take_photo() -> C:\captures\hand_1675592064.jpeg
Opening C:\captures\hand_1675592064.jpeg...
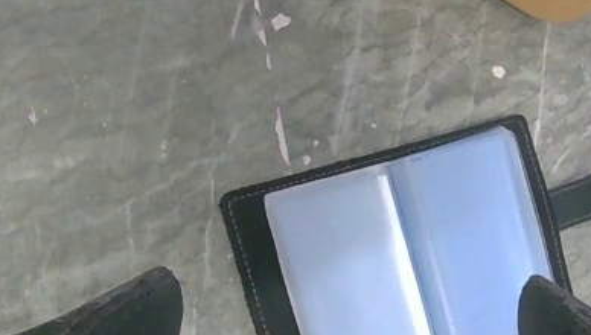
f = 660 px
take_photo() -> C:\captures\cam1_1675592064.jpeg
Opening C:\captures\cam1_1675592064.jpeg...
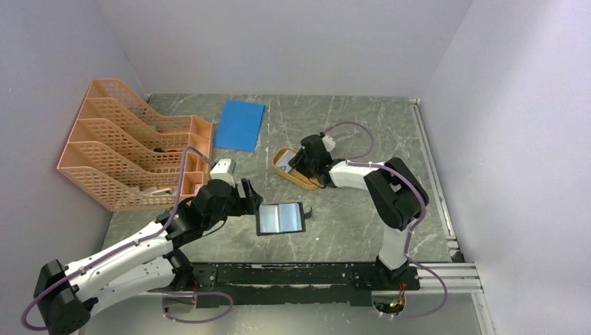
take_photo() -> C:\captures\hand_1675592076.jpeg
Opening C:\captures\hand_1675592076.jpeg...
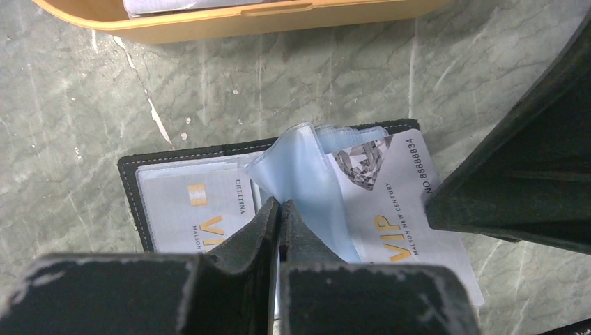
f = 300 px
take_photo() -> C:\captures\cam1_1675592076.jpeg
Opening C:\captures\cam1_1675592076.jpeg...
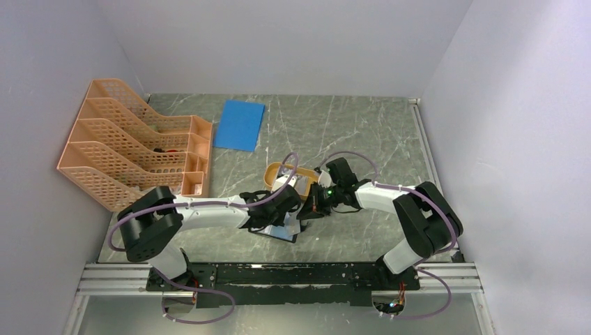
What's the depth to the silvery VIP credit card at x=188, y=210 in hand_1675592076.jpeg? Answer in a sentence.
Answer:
The scene depth at the silvery VIP credit card at x=188, y=210 in hand_1675592076.jpeg is 16.2 cm.
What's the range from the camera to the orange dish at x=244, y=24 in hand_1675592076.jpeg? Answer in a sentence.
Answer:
The orange dish at x=244, y=24 in hand_1675592076.jpeg has a depth from the camera of 11.7 cm.
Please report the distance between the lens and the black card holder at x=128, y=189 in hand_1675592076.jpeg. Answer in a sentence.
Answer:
Measured from the camera, the black card holder at x=128, y=189 in hand_1675592076.jpeg is 16.4 cm away.
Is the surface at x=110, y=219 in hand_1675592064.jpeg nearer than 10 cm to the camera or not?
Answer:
no
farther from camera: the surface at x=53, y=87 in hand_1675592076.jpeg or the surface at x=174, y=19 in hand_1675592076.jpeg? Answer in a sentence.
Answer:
Comparing the surface at x=174, y=19 in hand_1675592076.jpeg and the surface at x=53, y=87 in hand_1675592076.jpeg, the more distant object is the surface at x=53, y=87 in hand_1675592076.jpeg.
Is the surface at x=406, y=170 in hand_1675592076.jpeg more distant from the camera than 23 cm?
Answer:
no
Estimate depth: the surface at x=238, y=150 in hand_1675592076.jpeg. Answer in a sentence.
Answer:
Seen from the camera, the surface at x=238, y=150 in hand_1675592076.jpeg lies at a depth of 15.8 cm.
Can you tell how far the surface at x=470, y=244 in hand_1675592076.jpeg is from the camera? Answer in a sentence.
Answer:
The surface at x=470, y=244 in hand_1675592076.jpeg sits 17.3 cm from the camera.
